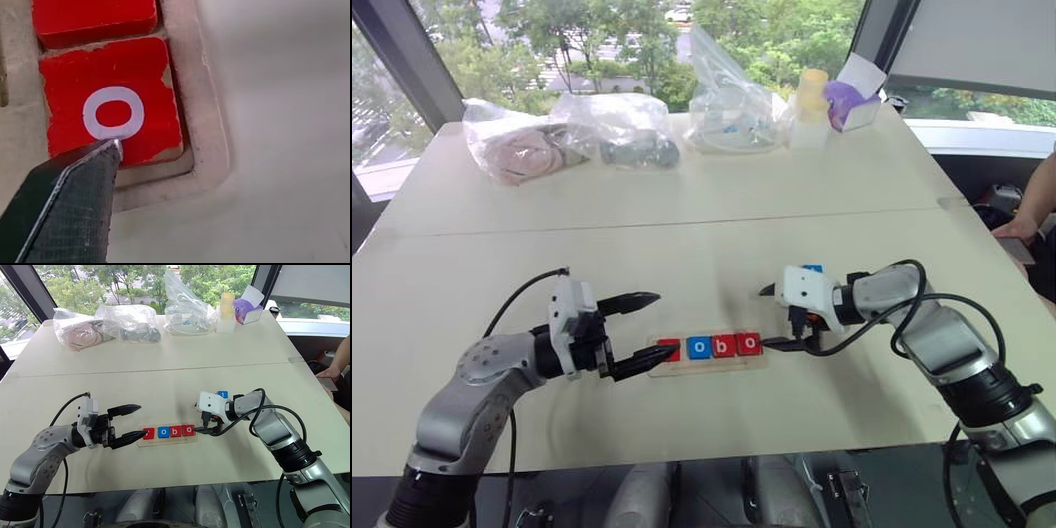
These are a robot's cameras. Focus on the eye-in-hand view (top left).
camera range gap point 46,120 over point 12,204	5 centimeters
point 284,151 camera distance	12 centimeters
point 258,94 distance from viewpoint	13 centimeters
distance from point 206,88 to point 46,120	4 centimeters
point 206,88 camera distance	12 centimeters
lens-to-point 169,197 distance	12 centimeters
camera depth of point 281,112	12 centimeters
